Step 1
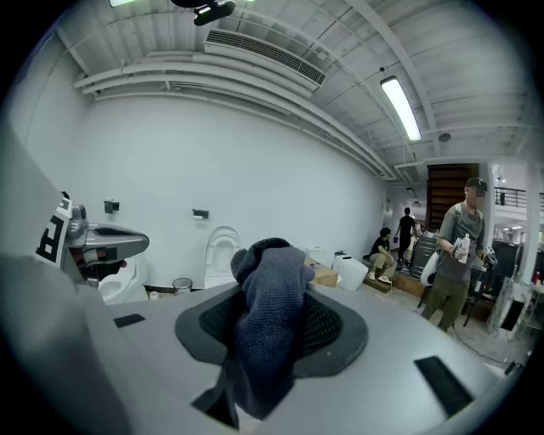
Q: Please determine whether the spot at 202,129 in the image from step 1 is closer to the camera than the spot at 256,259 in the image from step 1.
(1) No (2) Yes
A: 1
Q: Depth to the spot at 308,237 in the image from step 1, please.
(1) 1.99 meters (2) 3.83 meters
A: 1
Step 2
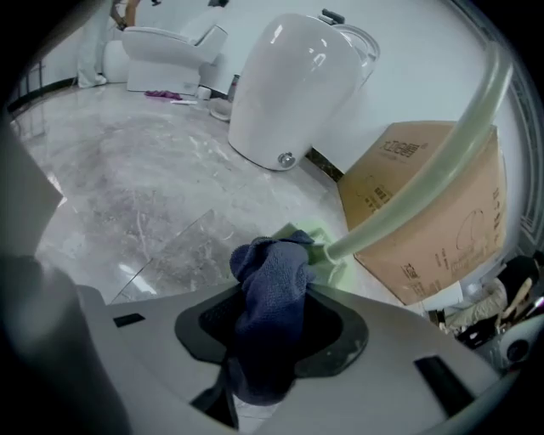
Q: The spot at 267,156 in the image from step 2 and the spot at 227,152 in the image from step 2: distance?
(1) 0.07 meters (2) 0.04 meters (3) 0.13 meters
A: 3
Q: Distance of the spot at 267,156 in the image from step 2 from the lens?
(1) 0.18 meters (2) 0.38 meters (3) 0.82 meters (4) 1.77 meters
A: 2
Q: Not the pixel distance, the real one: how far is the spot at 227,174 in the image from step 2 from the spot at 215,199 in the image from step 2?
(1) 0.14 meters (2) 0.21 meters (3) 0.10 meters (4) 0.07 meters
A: 3
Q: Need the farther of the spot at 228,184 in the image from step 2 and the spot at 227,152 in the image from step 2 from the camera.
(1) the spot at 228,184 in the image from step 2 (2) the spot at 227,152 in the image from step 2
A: 2
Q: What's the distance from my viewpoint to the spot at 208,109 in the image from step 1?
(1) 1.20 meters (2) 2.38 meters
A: 1
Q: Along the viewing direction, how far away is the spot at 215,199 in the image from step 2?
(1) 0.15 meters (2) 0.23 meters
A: 2
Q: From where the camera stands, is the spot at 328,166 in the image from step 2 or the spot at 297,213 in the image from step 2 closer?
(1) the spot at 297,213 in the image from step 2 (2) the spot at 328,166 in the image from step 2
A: 1
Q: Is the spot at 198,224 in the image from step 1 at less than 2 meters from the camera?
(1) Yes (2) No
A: 1
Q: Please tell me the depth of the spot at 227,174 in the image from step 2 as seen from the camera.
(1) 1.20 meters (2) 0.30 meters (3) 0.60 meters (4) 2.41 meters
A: 2
